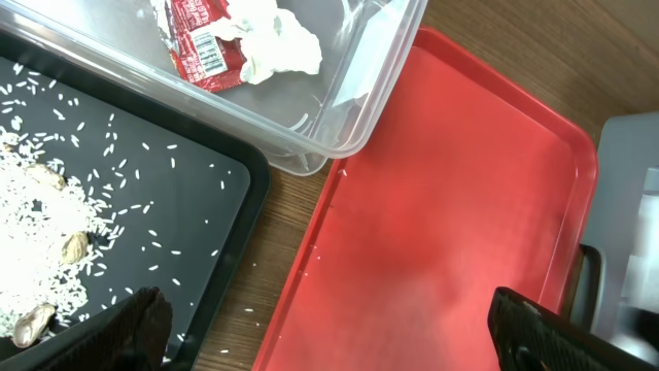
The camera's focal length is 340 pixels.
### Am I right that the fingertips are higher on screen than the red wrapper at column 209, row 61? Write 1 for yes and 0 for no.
0.

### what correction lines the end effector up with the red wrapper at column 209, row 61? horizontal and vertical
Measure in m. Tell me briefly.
0.09 metres to the left and 0.05 metres up.

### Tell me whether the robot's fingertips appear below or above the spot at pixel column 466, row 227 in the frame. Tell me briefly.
The robot's fingertips appear below the spot at pixel column 466, row 227 in the frame.

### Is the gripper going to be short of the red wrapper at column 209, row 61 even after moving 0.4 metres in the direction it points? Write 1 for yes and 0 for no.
0

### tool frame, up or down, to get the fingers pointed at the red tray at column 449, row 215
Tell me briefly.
It's down in the gripper's frame.

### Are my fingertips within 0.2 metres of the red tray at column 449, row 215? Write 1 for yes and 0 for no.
0

